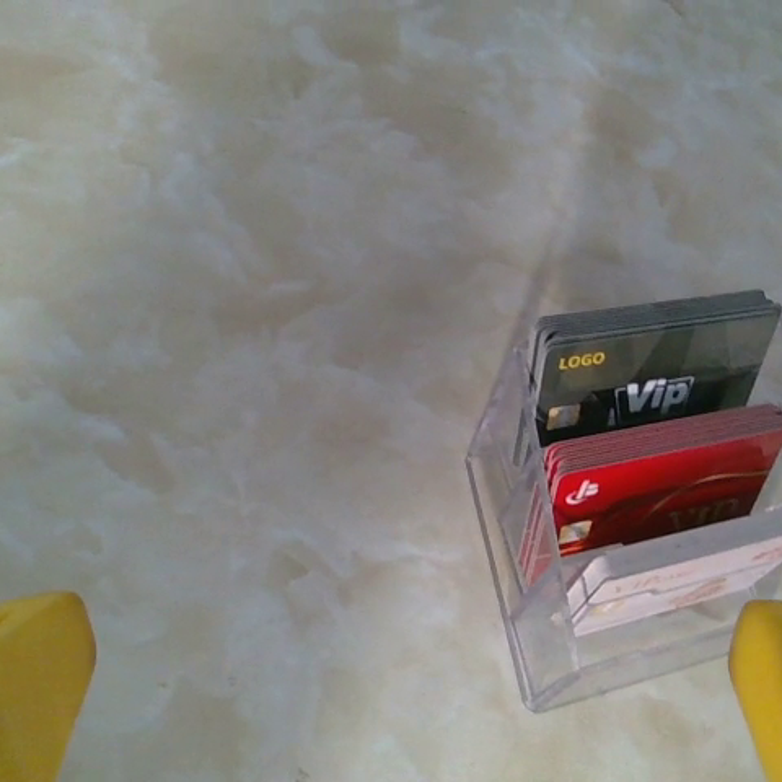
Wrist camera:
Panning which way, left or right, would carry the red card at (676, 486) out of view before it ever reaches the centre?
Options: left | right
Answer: left
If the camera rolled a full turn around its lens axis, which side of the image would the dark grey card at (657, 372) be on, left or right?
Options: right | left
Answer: right
